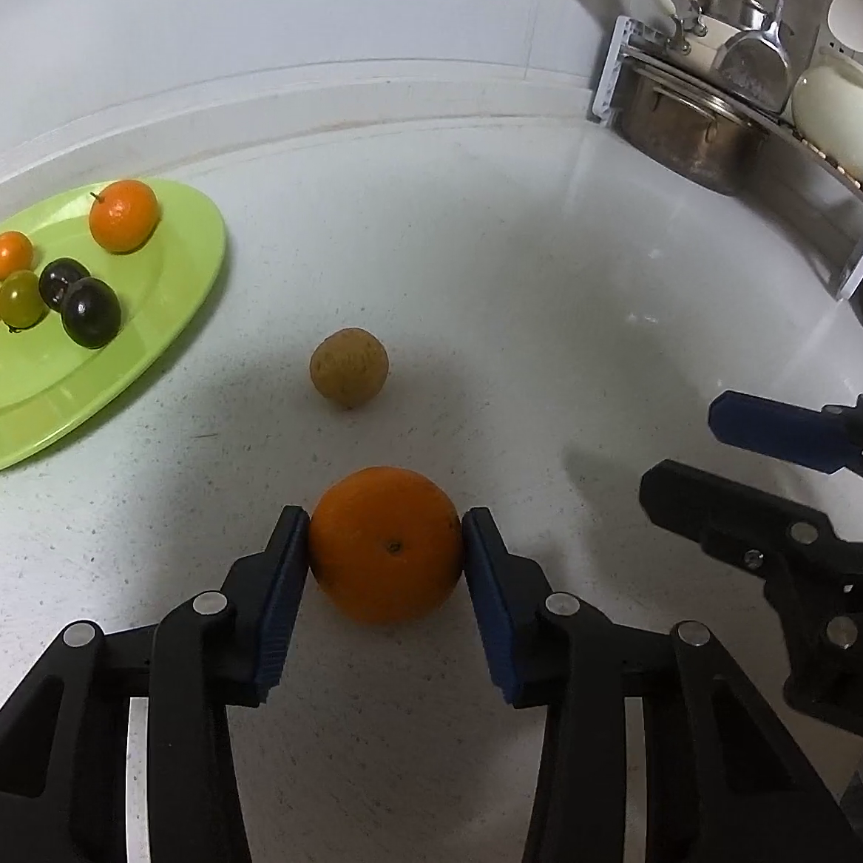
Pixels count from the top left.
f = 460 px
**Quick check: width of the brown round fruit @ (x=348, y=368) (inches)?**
Approx. 1.1 inches.

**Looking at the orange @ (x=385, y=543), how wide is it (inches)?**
Approx. 1.5 inches.

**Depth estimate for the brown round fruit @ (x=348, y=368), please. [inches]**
Approx. 5.9 inches.

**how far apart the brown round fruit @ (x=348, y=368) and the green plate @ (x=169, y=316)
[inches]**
Approx. 3.1 inches.

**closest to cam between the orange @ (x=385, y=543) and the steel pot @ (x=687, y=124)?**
The orange.

